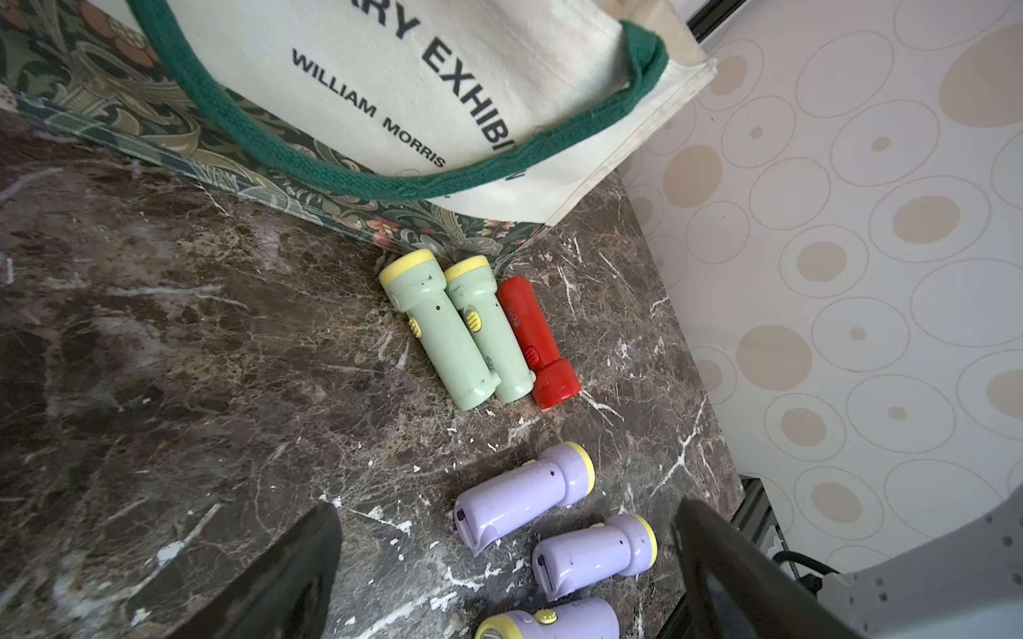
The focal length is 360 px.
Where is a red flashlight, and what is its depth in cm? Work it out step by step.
Pixel: (555, 387)
Edges: (503, 282), (562, 401)
Size in the image = √((562 - 503)² + (401 - 282)²) = 133 px
Physical size ≈ 11.9 cm
Depth = focal length × physical size / size in the image = 360 × 11.9 / 133 = 32.2 cm
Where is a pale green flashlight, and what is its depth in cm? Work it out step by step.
Pixel: (470, 276)
Edges: (461, 261), (517, 399)
Size in the image = √((517 - 461)² + (399 - 261)²) = 149 px
Physical size ≈ 11.9 cm
Depth = focal length × physical size / size in the image = 360 × 11.9 / 149 = 28.8 cm
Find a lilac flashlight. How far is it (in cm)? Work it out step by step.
Pixel: (549, 482)
Edges: (458, 530), (590, 459)
Size in the image = √((590 - 458)² + (530 - 459)²) = 150 px
Physical size ≈ 12.2 cm
Depth = focal length × physical size / size in the image = 360 × 12.2 / 150 = 29.3 cm
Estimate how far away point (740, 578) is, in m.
0.069
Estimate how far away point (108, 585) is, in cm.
15.6
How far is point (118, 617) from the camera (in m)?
0.155
